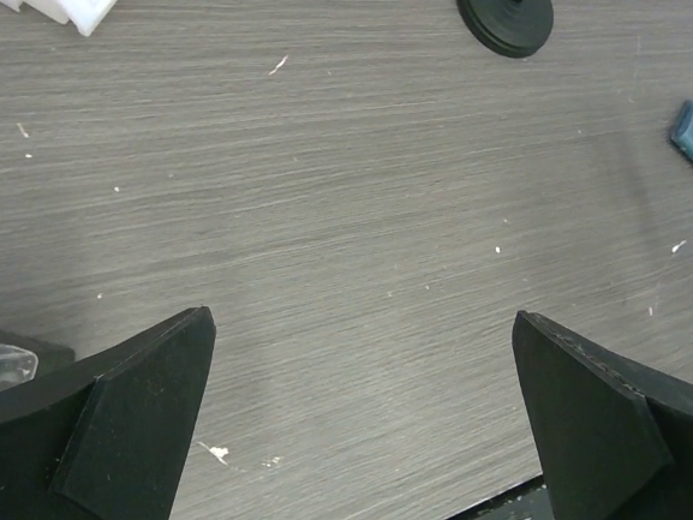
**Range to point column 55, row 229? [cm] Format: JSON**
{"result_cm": 33.9}

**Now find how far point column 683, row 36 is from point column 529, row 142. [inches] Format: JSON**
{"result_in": 12.4}

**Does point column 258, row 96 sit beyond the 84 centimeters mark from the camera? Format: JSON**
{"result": false}

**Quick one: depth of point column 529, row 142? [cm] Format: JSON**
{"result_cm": 49.0}

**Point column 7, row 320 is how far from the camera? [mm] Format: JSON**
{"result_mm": 321}

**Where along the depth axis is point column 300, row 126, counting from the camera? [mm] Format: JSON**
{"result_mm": 411}

